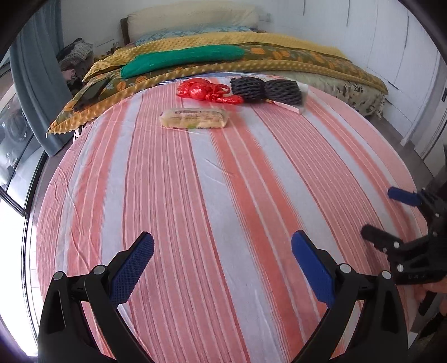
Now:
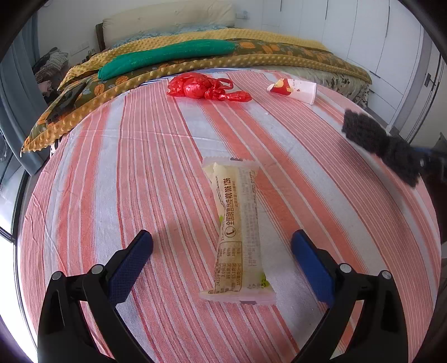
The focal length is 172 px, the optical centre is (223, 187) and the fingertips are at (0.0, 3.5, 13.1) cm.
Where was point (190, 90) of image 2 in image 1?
[194, 93]
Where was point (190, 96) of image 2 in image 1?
[194, 98]
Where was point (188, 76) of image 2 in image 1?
[193, 81]
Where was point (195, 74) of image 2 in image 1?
[200, 79]
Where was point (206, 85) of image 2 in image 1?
[207, 89]
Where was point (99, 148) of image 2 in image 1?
[118, 135]
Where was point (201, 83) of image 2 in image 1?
[203, 87]
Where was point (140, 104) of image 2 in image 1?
[154, 101]
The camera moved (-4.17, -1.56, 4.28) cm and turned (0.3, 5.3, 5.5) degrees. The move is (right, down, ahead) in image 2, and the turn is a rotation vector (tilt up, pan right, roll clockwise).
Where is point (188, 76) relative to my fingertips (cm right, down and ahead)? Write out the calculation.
Same point in image 1: (193, 81)
Lens distortion: significant, but it mostly cancels in the depth
With the camera's turn undone = (193, 81) rotated by (-0.3, -5.3, -5.5) degrees = (166, 84)
Disparity in x = 166 - 188 = -22 px
Pixels from centre = 166 - 223 = -57 px
Depth = (focal length · move right - pixels from centre · move ahead) / disparity = (172 · (-4.17) - (-57) · 4.28) / (-22) = (-717.24 - (-243.96)) / (-22) = -473.28 / (-22) = 21.5 cm
Right of the camera ≈ -5.2 cm
Down from the camera ≈ -16.6 cm
Offset = (right, down, depth) - fingertips = (-5.2, -16.6, 21.5) - (0.0, 3.5, 13.1) = (-5.2, -20.1, 8.4) cm
If I closed now, would that point be between the fingertips? no
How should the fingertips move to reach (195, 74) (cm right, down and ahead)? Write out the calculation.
Same point in image 1: (200, 79)
Lens distortion: too large to triangulate
Depth ≈ 21.2 cm
Right of the camera ≈ -4.1 cm
Down from the camera ≈ -16.8 cm
Offset = (right, down, depth) - fingertips = (-4.1, -16.8, 21.2) - (0.0, 3.5, 13.1) = (-4.1, -20.3, 8.1) cm
If I closed now, would that point be between the fingertips? no
